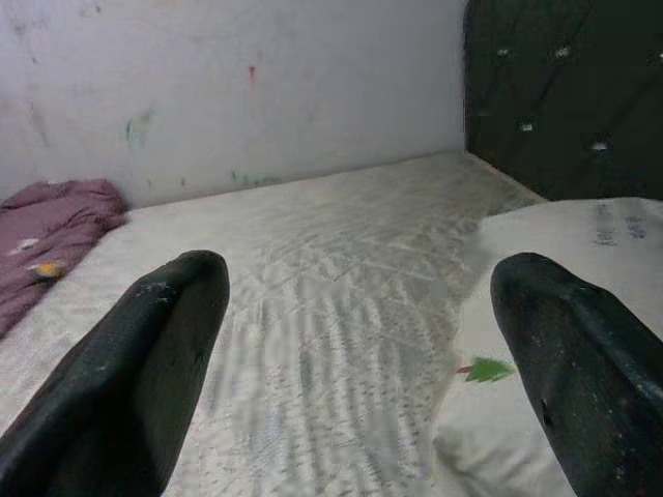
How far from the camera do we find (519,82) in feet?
3.573

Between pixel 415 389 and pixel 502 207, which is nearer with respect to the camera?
pixel 415 389

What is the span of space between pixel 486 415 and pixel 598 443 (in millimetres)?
390

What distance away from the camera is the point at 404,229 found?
3.476 ft

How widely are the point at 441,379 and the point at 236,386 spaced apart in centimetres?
31.6

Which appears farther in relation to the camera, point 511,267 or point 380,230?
point 380,230

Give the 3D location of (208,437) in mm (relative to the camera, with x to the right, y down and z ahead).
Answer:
(-175, 263, 588)

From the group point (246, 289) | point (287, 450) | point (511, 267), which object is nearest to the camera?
point (511, 267)

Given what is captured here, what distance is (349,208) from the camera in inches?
48.35

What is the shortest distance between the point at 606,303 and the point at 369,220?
1068mm

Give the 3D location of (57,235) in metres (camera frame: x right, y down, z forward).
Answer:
(-0.837, -0.041, 1.277)

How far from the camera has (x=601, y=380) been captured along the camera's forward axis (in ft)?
0.211

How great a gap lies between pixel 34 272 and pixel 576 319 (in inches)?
51.10

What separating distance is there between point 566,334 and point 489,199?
1.137 metres

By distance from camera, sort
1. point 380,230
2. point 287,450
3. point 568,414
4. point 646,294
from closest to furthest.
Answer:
point 568,414 → point 646,294 → point 287,450 → point 380,230

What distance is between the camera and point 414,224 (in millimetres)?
1074

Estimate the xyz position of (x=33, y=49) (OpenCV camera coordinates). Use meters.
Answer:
(-0.927, -0.618, 1.306)

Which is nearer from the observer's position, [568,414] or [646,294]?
[568,414]

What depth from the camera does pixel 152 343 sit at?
0.065 metres

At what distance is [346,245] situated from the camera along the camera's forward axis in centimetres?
102.7

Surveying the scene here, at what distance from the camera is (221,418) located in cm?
61.5

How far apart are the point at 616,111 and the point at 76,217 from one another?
1459 mm

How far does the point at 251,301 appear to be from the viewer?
2.857 feet
